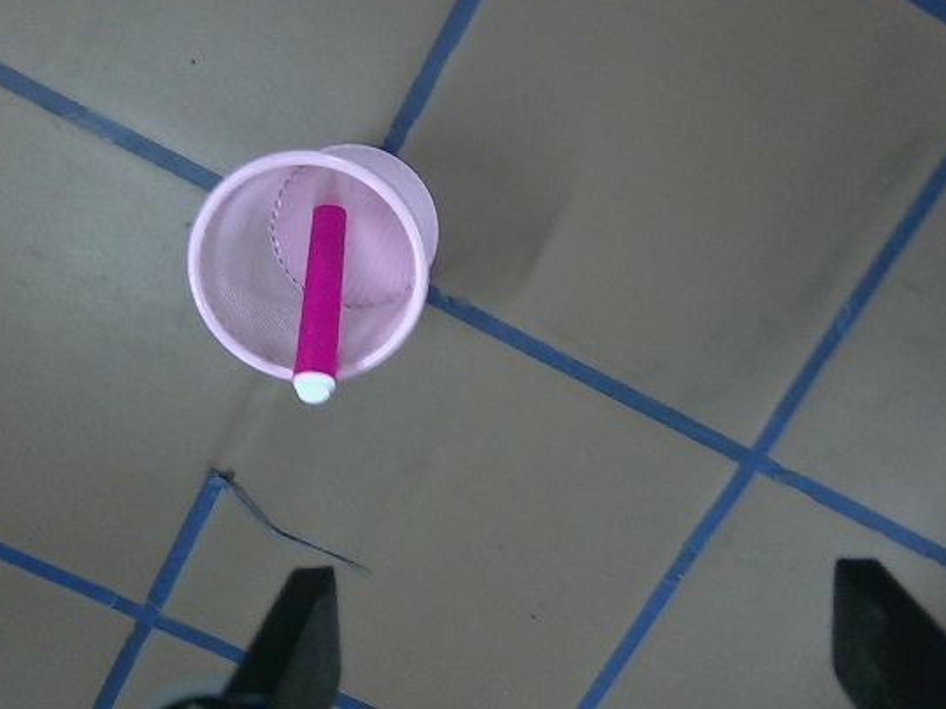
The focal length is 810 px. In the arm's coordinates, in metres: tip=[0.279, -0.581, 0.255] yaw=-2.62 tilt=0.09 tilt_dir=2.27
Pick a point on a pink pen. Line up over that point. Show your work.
Pink pen: pixel (318, 332)
Going straight down, the gripper lands at: (536, 312)
Error right in the picture ≈ -0.086 m
Error up in the picture ≈ 0.016 m (measured in the arm's xy plane; from this camera angle, the point appears below the landing spot)
Picture right, in the arm's axes = (cos(yaw), sin(yaw)) = (cos(-2.62), sin(-2.62)) = (-0.867, -0.498)
Picture up, in the arm's axes = (-sin(yaw), cos(yaw)) = (0.498, -0.867)
Move = error right × picture right + error up × picture up = -0.086 × (-0.867, -0.498) + 0.016 × (0.498, -0.867) = (0.083, 0.029) m
Goal = tip + move = (0.279, -0.581) + (0.083, 0.029) = (0.362, -0.552) m
Distance to move = √(0.083² + 0.029²) = 0.088 m
Lined up before the move (within 0.02 m)? 0.088 ≥ 0.02, so no
